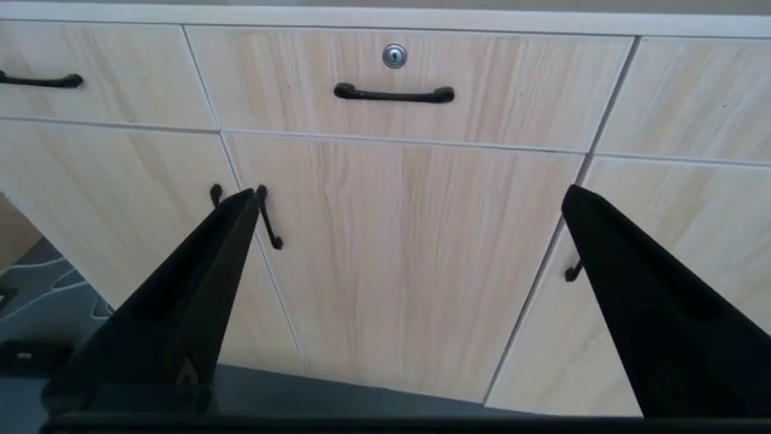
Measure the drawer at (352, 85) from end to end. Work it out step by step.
True size ≈ 37.7 cm
Endpoints: (203, 80), (609, 94)
Apparent size = √((609 − 203)² + (94 − 80)²) = 406 px
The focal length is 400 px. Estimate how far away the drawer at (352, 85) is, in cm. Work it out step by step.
Depth = focal length × true size ÷ apparent size = 400 × 37.7 ÷ 406 = 37.1 cm
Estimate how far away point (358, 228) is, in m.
0.524
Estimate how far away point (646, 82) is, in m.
0.338
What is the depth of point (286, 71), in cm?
36.2
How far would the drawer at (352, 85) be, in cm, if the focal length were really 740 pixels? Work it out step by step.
Depth = focal length × true size ÷ apparent size = 740 × 37.7 ÷ 406 = 68.7 cm
